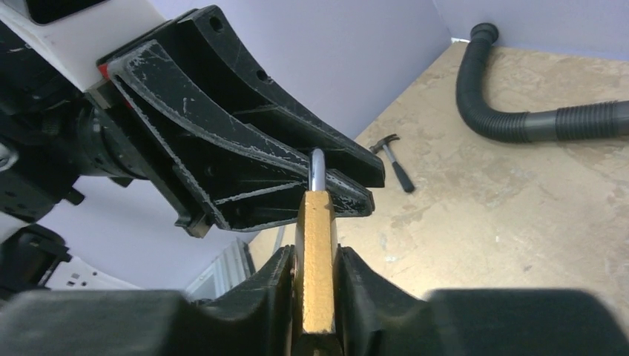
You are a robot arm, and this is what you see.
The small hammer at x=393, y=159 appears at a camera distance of 0.645m.
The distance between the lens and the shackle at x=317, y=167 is 0.140m.
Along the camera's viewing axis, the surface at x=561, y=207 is 0.407m out.
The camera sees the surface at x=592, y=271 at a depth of 0.350m.
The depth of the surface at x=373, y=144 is 0.723m.
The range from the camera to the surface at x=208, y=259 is 0.845m.
